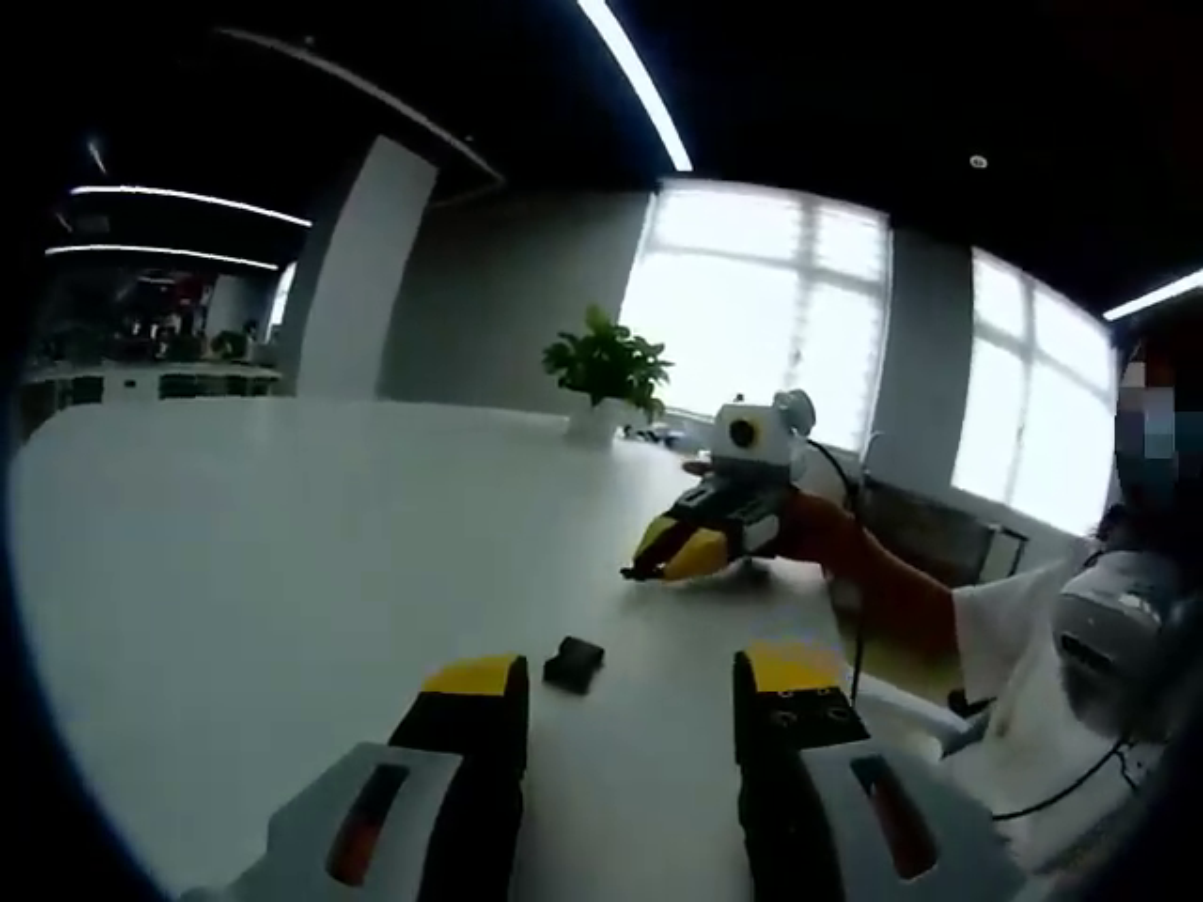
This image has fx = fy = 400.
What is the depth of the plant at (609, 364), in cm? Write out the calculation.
Real size ~ 31.1 cm
Opposite edges: (558, 334), (654, 390)
Apparent size = sqrt((654 - 558)**2 + (390 - 334)**2) = 111 px
Distance from the camera = focal length * real size / apparent size = 400 * 31.1 / 111 = 112.1 cm
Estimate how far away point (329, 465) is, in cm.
33.6
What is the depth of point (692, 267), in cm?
229.0
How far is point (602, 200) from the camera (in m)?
2.44
